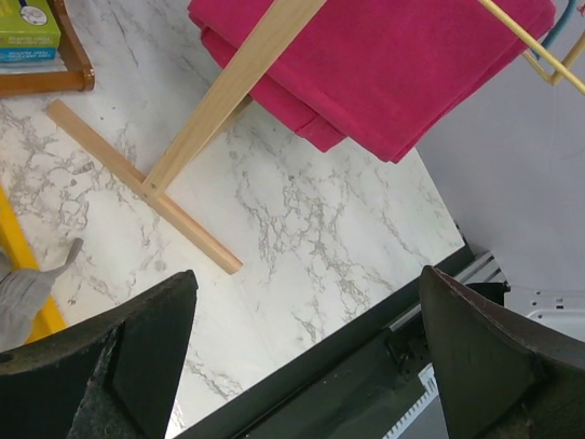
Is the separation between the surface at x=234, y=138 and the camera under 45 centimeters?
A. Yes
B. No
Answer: B
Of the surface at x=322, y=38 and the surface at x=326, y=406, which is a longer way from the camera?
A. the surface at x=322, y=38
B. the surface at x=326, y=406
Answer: B
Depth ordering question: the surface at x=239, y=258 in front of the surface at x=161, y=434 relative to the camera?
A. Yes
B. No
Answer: B
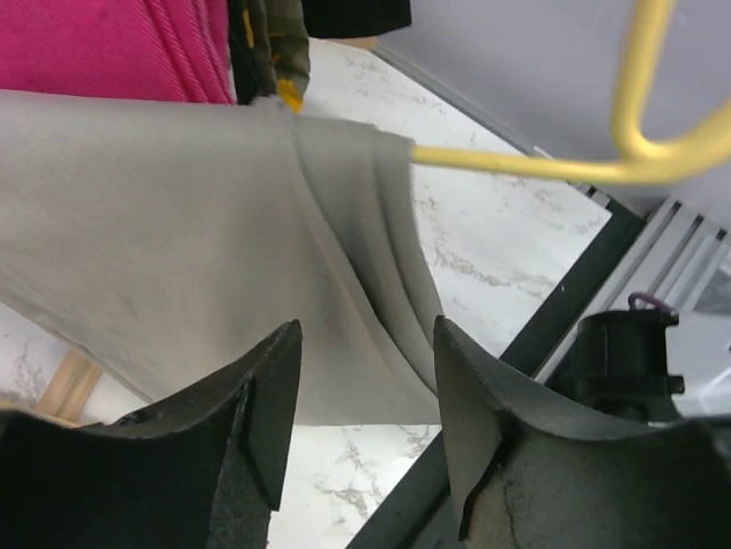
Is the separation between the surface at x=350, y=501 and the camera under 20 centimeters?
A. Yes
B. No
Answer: B
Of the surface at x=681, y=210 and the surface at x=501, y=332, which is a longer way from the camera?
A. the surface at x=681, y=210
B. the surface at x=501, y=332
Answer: A
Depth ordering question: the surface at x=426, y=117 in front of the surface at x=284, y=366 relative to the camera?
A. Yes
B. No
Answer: B
